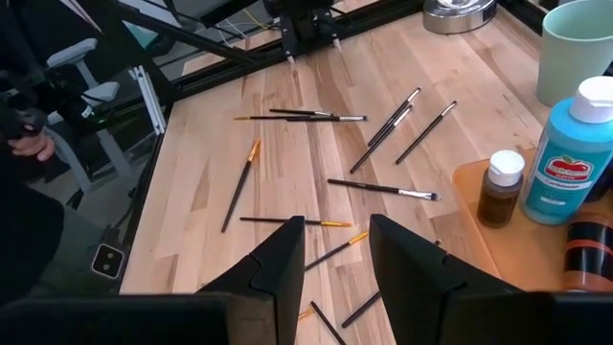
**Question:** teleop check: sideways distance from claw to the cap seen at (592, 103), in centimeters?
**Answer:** Close to 18.3 cm right.

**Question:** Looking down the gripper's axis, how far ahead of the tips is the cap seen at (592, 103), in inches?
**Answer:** Roughly 4.8 in.

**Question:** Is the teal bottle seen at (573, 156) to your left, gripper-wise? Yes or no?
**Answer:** no

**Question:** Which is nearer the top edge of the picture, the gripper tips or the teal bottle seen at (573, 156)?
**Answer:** The teal bottle seen at (573, 156) is closer to the top edge than the gripper tips.

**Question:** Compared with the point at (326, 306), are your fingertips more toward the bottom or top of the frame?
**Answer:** The fingertips are closer to the top edge than the point at (326, 306).

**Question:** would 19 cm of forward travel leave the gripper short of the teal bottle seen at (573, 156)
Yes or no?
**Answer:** no

